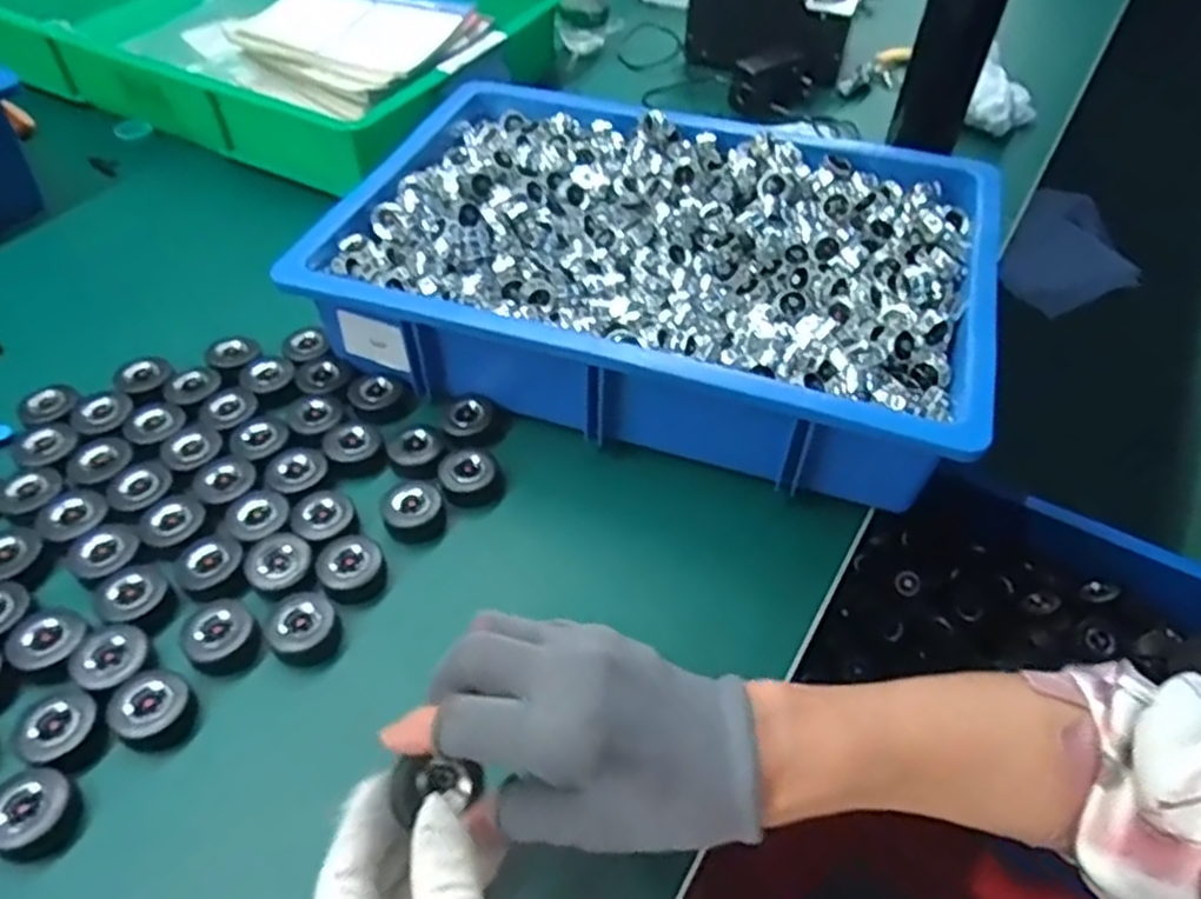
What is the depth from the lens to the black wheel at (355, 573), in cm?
48.0
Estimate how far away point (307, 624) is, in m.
0.445
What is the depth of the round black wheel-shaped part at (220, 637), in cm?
45.0
